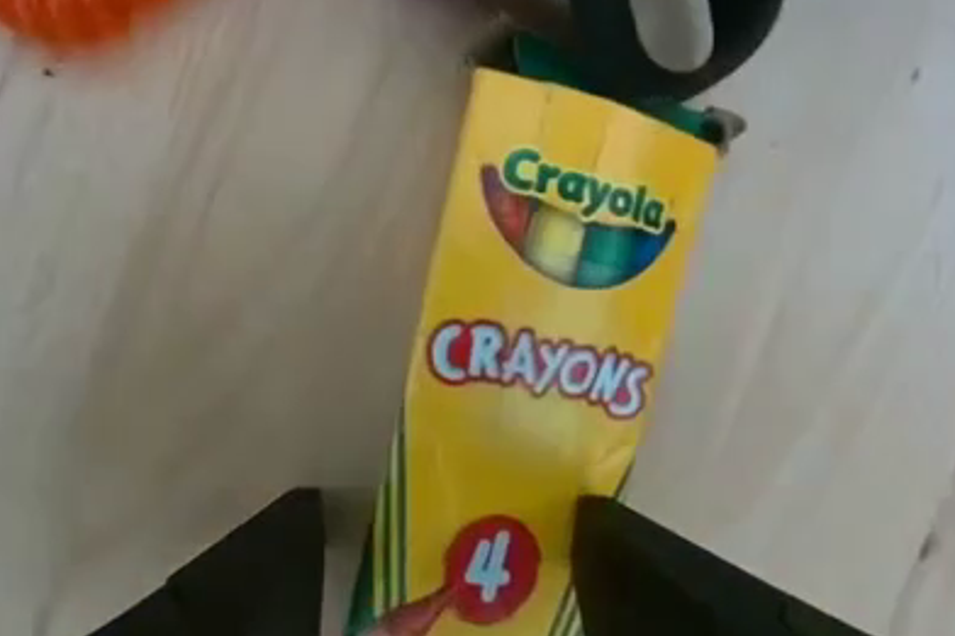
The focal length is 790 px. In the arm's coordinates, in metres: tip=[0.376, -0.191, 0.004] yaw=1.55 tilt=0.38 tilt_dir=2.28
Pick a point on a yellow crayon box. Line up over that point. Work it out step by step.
Yellow crayon box: at (522, 427)
Going straight down, the gripper lands at: (441, 533)
Error right in the image ≈ 0.008 m
Error up in the image ≈ 0.016 m
Image right, in the arm's axes = (cos(yaw), sin(yaw)) = (cos(1.55), sin(1.55)) = (0.021, 1.000)
Image up, in the arm's axes = (-sin(yaw), cos(yaw)) = (-1.000, 0.021)
Move = error right · image right + error up · image up = 0.008 · (0.021, 1.000) + 0.016 · (-1.000, 0.021) = (-0.016, 0.008) m
Goal = tip + move = (0.376, -0.191) + (-0.016, 0.008) = (0.360, -0.183) m
Distance to move = √((-0.016)² + 0.008²) = 0.018 m
Lined up to begin with (within 0.02 m)? 0.018 < 0.02, so yes
